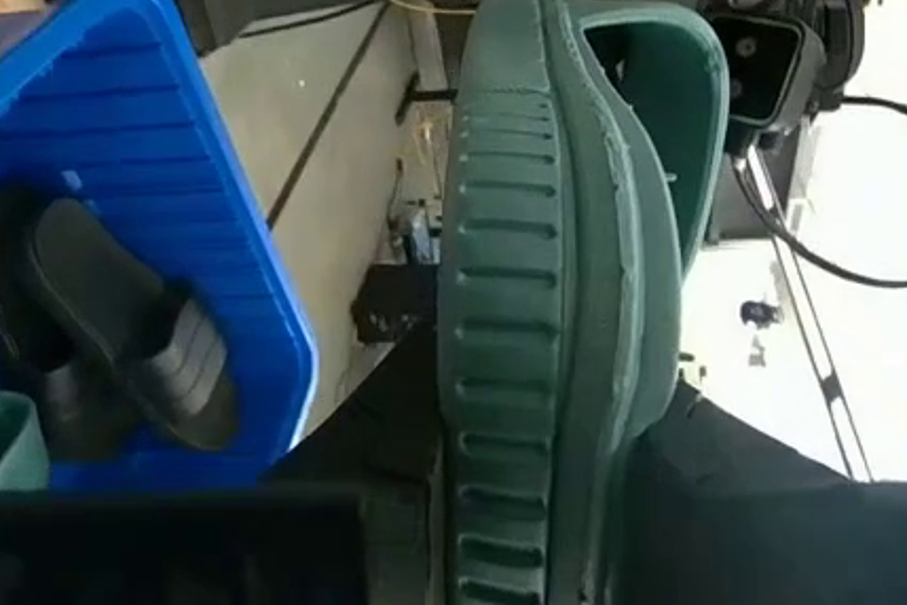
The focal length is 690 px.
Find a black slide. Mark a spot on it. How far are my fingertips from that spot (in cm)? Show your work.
Where the fingertips would meet: pixel (524, 340), depth: about 10.9 cm
Black slide: pixel (136, 322), depth: about 58.2 cm
Ahead = object depth - fingertip depth = 58.2 - 10.9 = 47.3 cm
Right of the fingertips: about -28.3 cm
Down from the fingertips: about 6.6 cm
Straight-line distance = sqrt(ahead^2 + right^2 + down^2) = sqrt(47.3^2 + (-28.3)^2 + 6.6^2) = 55.5 cm
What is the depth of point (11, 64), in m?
0.336
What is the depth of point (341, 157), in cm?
375.8
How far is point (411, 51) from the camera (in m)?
5.272
